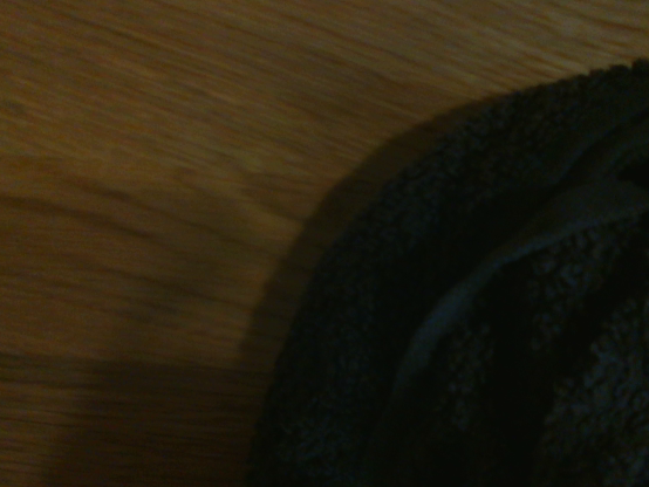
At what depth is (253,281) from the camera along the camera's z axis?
0.186 metres

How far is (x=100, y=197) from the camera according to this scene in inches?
7.46

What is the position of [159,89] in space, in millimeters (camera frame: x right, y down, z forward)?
(-44, -41, 191)

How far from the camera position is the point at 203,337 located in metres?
0.185

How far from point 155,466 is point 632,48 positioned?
0.536 ft

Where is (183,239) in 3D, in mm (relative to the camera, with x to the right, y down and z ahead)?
(-37, -1, 187)

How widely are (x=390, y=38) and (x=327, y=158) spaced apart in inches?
1.43

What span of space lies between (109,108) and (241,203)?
0.044m

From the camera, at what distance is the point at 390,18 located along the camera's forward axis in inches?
7.43

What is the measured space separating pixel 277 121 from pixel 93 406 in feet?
0.289

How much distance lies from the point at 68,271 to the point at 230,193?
47 mm

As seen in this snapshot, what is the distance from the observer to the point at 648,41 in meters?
0.184

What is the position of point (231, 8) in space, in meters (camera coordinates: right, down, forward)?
(-0.025, -0.063, 0.191)

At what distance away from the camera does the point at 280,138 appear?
188 millimetres

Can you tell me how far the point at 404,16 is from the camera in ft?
0.619

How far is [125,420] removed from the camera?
18.5 cm

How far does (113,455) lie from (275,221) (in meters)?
0.073

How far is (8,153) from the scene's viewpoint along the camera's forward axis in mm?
192
